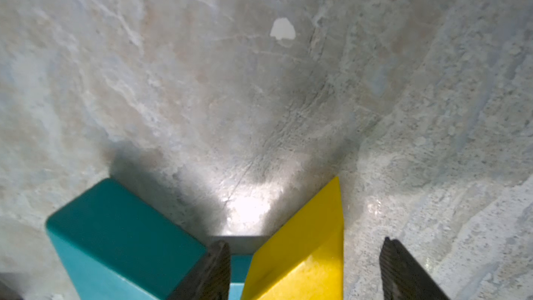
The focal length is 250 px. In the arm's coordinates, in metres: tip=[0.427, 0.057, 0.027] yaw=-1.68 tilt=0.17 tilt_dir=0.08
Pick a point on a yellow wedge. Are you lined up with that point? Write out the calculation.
Yellow wedge: pixel (297, 266)
Where the gripper would land: (302, 274)
Offset right in the image ≈ -0.002 m
Offset up in the image ≈ 0.009 m
Image right, in the arm's axes = (cos(yaw), sin(yaw)) = (cos(-1.68), sin(-1.68)) = (-0.109, -0.994)
Image up, in the arm's axes = (-sin(yaw), cos(yaw)) = (0.994, -0.109)
Move = offset right × image right + offset up × image up = -0.002 × (-0.109, -0.994) + 0.009 × (0.994, -0.109) = (0.009, 0.001) m
Goal = tip + move = (0.427, 0.057) + (0.009, 0.001) = (0.436, 0.058) m
Distance to move = √(0.009² + 0.001²) = 0.009 m
Lined up (within 0.02 m)? 0.009 < 0.02, so yes
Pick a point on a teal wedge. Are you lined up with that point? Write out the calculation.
Teal wedge: pixel (118, 242)
Where the gripper would land: (302, 274)
Offset right in the image ≈ -0.069 m
Offset up in the image ≈ 0.011 m
Image right, in the arm's axes = (cos(yaw), sin(yaw)) = (cos(-1.68), sin(-1.68)) = (-0.109, -0.994)
Image up, in the arm's axes = (-sin(yaw), cos(yaw)) = (0.994, -0.109)
Move = offset right × image right + offset up × image up = -0.069 × (-0.109, -0.994) + 0.011 × (0.994, -0.109) = (0.018, 0.067) m
Goal = tip + move = (0.427, 0.057) + (0.018, 0.067) = (0.445, 0.124) m
Distance to move = √(0.018² + 0.067²) = 0.069 m
Lined up (within 0.02 m)? 0.069 ≥ 0.02, so no
